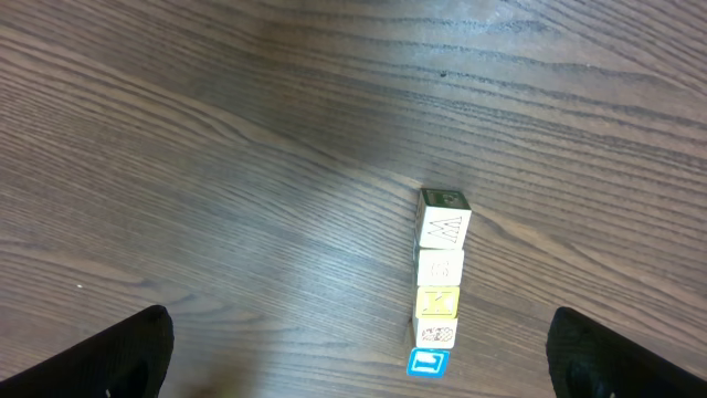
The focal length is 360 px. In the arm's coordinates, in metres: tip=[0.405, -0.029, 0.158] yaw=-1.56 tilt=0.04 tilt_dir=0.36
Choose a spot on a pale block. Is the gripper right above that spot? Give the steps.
Pale block: at (443, 205)
Going straight down, the gripper lands at: (358, 152)
Gap right in the picture: about 0.056 m
Gap up in the picture: about -0.027 m
Picture right, in the arm's axes = (cos(yaw), sin(yaw)) = (cos(-1.56), sin(-1.56)) = (0.011, -1.000)
Picture up, in the arm's axes = (-sin(yaw), cos(yaw)) = (1.000, 0.011)
Move = gap right * picture right + gap up * picture up = 0.056 * (0.011, -1.000) + (-0.027) * (1.000, 0.011) = (-0.026, -0.056) m
Goal = tip + move = (0.405, -0.029) + (-0.026, -0.056) = (0.379, -0.085) m
Length of the move = sqrt((-0.026)^2 + (-0.056)^2) = 0.062 m
Lined up (within 0.02 m)? 0.062 >= 0.02, so no
